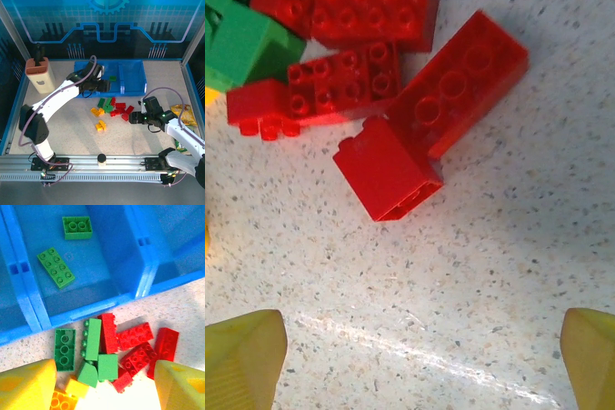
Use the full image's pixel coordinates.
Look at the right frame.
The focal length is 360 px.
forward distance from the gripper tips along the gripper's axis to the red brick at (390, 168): 8cm
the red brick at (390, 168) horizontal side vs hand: left
